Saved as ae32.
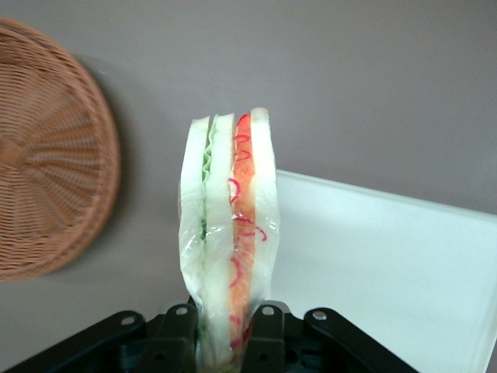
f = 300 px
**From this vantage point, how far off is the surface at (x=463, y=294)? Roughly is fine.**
16 in.

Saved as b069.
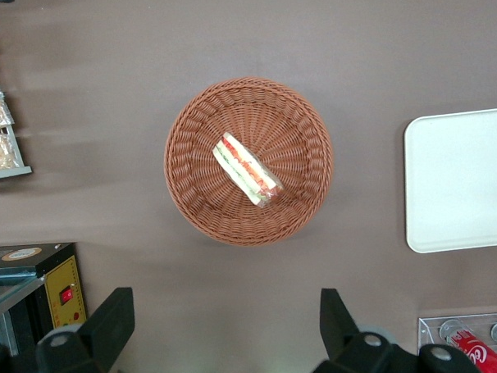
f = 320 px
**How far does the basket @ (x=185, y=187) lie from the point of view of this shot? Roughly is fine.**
23 in.

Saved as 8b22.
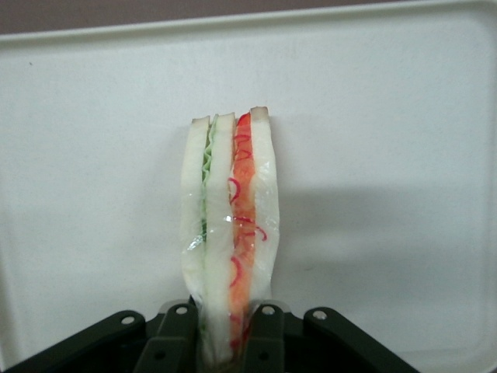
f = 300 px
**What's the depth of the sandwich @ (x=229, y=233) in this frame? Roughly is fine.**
5 in.

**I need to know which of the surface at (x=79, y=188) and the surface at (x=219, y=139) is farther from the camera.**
The surface at (x=79, y=188).

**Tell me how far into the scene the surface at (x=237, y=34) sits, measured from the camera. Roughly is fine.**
8 in.

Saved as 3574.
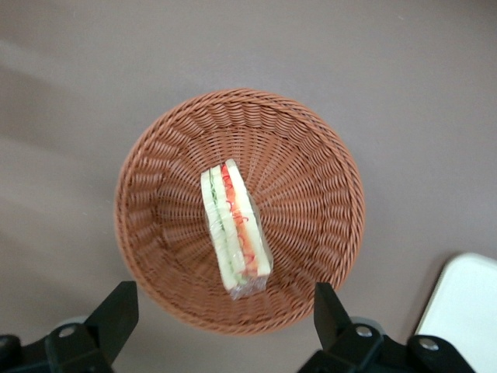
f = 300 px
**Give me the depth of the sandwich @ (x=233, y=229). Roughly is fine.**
12 in.

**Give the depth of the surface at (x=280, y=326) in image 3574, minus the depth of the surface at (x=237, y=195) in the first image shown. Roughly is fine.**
9 in.

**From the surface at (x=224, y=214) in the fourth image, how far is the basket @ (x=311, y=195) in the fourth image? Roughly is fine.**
5 in.

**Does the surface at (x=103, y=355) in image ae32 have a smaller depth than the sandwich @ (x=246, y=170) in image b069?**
Yes.

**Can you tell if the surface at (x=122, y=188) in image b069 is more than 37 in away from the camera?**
No.

